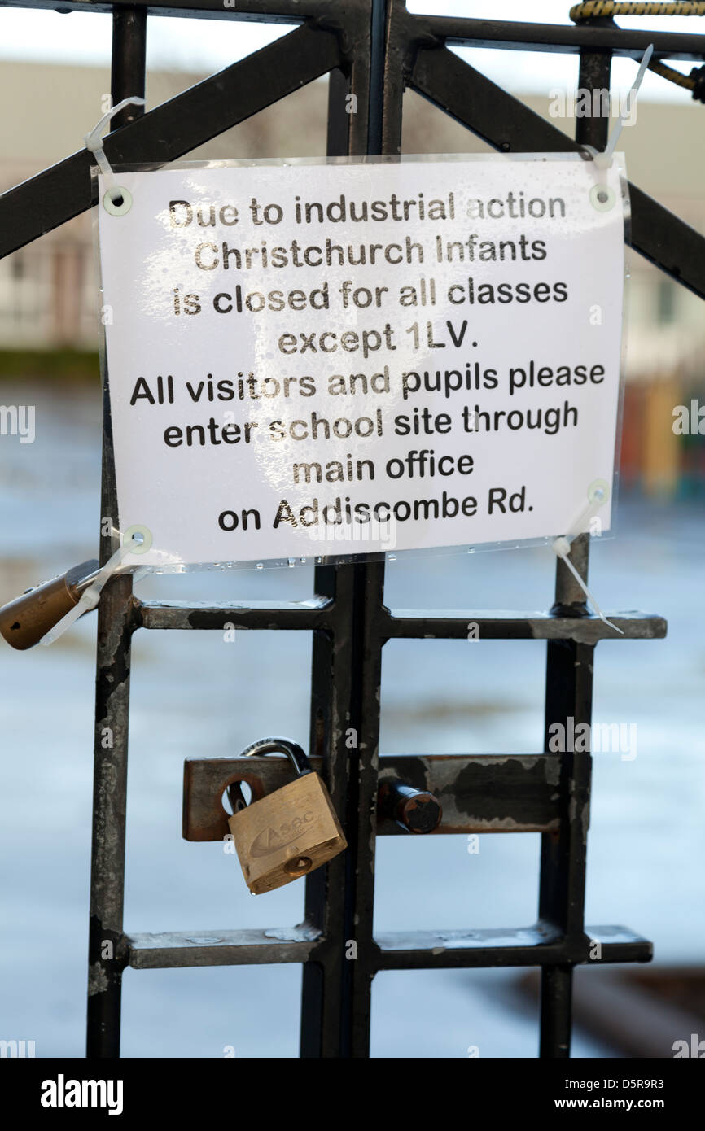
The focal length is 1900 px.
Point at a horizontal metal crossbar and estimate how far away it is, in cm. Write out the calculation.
Location: (402, 620)
Endpoints: (135, 611), (664, 629)
Size in the image = sqrt((664 - 135)^2 + (629 - 611)^2) = 529 px
Actual size ≈ 31.0 cm
Distance from the camera = focal length * actual size / size in the image = 1900 * 31.0 / 529 = 111.3 cm
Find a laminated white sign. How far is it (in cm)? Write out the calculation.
Location: (361, 354)
Endpoints: (112, 377), (619, 327)
Size in the image = sqrt((619 - 112)^2 + (377 - 327)^2) = 509 px
Actual size ≈ 29.0 cm
Distance from the camera = focal length * actual size / size in the image = 1900 * 29.0 / 509 = 108.3 cm
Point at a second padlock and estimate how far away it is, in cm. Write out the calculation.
Location: (285, 825)
Endpoints: (272, 890), (300, 747)
Size in the image = sqrt((300 - 272)^2 + (890 - 747)^2) = 146 px
Actual size ≈ 8.1 cm
Distance from the camera = focal length * actual size / size in the image = 1900 * 8.1 / 146 = 105.4 cm
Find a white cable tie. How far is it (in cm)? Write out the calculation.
Location: (566, 547)
Endpoints: (595, 492), (601, 620)
Size in the image = sqrt((601 - 595)^2 + (620 - 492)^2) = 128 px
Actual size ≈ 7.6 cm
Distance from the camera = focal length * actual size / size in the image = 1900 * 7.6 / 128 = 112.8 cm
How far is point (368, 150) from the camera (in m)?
1.078
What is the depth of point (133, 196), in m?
1.043
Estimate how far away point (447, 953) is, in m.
1.123
